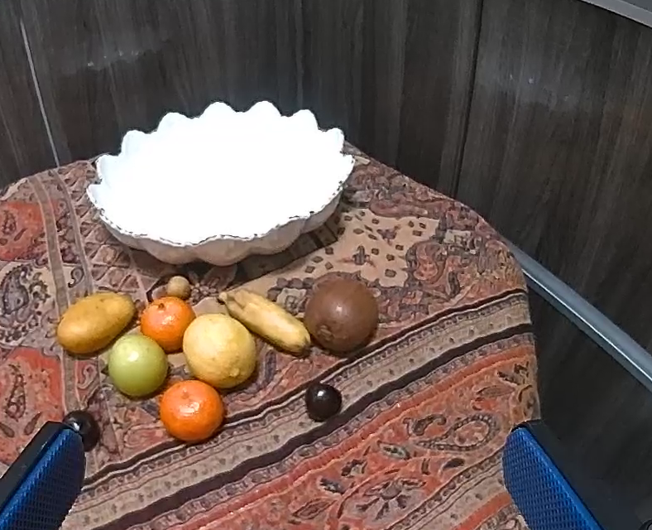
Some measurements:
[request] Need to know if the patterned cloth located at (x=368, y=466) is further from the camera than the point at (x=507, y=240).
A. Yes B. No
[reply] B
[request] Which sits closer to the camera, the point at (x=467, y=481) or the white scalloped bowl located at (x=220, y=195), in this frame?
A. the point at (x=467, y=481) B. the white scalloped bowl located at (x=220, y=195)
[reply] A
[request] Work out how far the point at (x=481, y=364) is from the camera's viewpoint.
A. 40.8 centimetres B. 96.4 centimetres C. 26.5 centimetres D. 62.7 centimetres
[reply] A
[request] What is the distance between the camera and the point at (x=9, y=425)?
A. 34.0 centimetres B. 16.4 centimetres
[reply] A
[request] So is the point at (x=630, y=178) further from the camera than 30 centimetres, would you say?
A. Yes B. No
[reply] A
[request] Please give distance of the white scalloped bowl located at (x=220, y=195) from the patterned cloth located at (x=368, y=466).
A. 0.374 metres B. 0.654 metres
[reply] A
